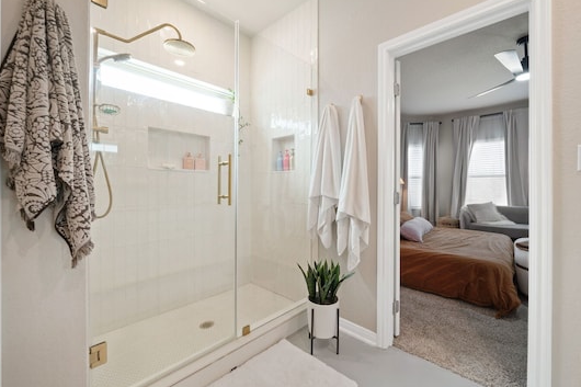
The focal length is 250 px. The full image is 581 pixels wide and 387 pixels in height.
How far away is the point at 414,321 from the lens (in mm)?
2103

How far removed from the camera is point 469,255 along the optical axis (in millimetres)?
2502

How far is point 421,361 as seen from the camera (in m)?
1.64

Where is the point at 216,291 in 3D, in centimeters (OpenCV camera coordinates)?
(-69, 92, 248)

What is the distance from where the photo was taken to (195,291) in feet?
7.79

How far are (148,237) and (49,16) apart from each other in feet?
5.19

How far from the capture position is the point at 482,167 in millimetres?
4996

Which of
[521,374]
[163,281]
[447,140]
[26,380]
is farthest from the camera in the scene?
[447,140]

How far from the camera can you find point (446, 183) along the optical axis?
5.50 meters

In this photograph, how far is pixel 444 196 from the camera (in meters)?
5.52

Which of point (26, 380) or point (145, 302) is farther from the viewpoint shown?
point (145, 302)

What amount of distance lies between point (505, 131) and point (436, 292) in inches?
160

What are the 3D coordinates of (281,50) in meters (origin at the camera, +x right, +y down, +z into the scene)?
(-0.08, -1.39, 2.39)

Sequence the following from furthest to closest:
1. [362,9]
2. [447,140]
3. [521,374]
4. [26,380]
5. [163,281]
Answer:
[447,140] > [163,281] > [362,9] > [521,374] > [26,380]

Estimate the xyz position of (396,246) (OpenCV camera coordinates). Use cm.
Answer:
(77, 37, 180)

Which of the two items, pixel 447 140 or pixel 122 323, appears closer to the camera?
pixel 122 323

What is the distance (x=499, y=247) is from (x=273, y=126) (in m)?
2.91

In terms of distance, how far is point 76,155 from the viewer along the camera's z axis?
972 mm

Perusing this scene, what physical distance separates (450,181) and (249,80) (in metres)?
5.00

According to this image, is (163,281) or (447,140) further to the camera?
(447,140)

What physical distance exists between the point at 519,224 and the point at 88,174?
240 inches

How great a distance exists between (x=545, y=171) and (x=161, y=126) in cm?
254

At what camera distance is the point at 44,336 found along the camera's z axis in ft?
3.36
